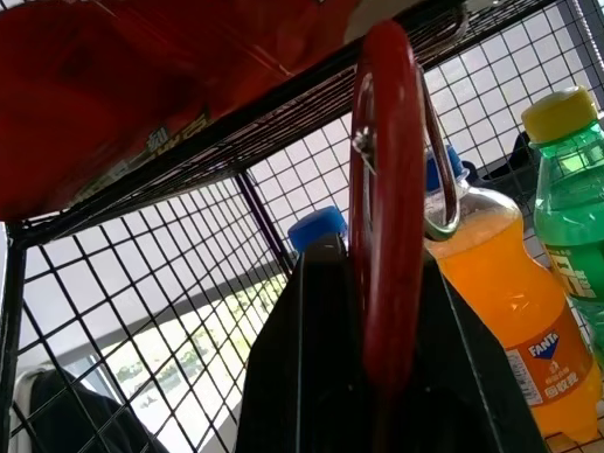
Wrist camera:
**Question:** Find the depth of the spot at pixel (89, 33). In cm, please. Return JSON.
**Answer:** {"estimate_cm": 7.7}

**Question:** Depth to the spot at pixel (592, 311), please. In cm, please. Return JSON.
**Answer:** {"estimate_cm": 20.7}

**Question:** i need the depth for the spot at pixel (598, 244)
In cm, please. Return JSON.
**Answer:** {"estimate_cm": 19.2}

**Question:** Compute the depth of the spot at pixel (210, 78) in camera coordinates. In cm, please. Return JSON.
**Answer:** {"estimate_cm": 9.7}

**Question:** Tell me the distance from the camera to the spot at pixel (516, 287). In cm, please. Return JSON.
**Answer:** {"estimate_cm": 20.9}

